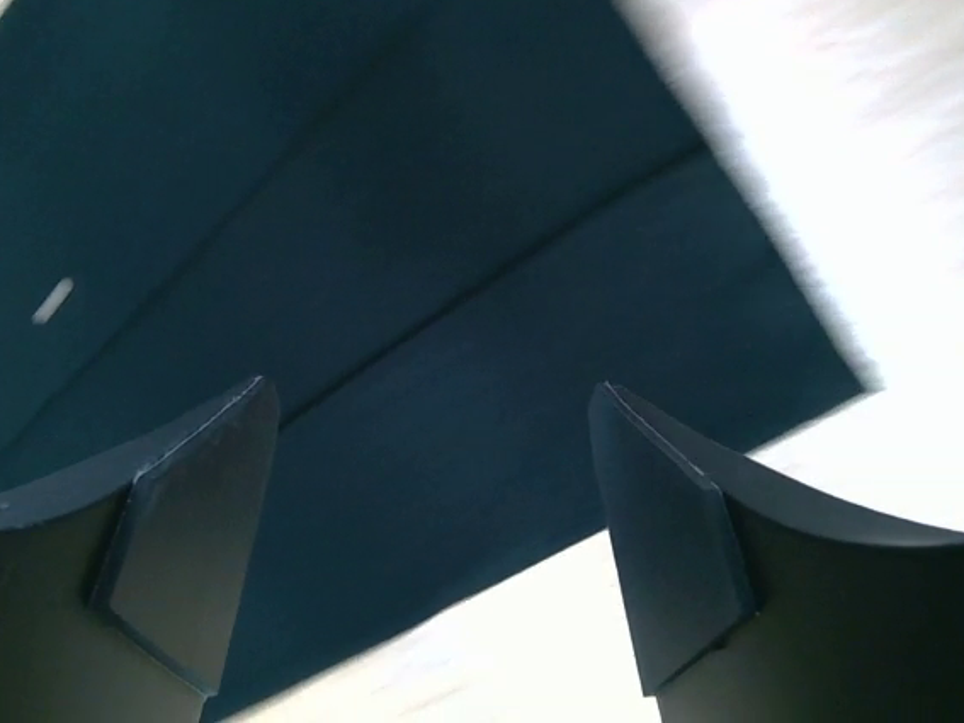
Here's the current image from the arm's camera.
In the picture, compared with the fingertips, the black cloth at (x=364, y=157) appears higher.
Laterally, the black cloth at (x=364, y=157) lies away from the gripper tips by 1.1 inches left.
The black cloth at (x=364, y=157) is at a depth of 9.9 inches.
